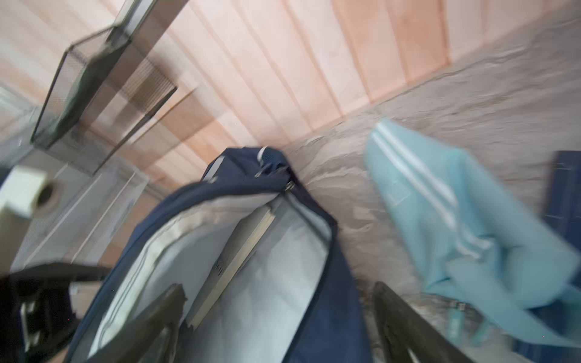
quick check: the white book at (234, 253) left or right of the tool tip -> left
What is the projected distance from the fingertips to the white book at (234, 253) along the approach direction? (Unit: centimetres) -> 18 cm
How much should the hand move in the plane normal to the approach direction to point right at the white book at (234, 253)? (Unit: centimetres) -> 6 cm to the left, 16 cm down
